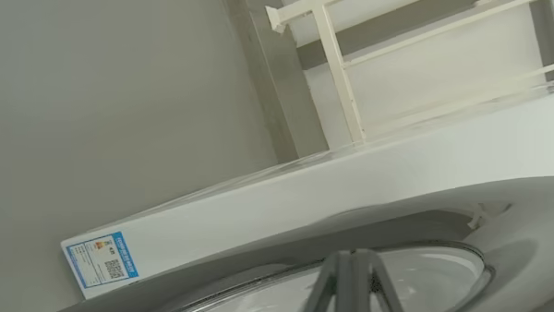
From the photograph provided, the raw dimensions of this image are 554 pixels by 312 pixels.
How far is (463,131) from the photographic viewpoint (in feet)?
1.51

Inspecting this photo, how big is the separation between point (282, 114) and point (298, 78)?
18.2 centimetres

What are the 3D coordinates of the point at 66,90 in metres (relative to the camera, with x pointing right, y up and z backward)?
(-0.369, 0.113, -0.905)

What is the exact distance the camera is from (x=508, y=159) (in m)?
0.45

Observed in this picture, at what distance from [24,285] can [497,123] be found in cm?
69.2

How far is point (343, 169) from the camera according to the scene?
496mm

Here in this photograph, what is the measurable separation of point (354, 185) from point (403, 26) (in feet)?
3.01

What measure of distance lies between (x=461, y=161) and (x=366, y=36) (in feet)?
3.04

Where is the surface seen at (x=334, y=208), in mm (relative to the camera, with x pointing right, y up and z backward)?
(65, -59, -498)

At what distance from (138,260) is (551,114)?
20.89 inches

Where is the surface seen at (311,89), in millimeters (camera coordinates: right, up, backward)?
(113, 205, -1445)

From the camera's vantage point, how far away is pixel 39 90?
86.4cm

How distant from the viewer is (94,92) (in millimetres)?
964

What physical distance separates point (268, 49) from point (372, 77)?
0.998ft

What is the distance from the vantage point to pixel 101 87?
98.5cm

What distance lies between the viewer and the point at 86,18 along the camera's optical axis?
3.322ft

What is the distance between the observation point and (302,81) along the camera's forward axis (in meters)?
1.42

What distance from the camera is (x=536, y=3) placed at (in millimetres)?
1135
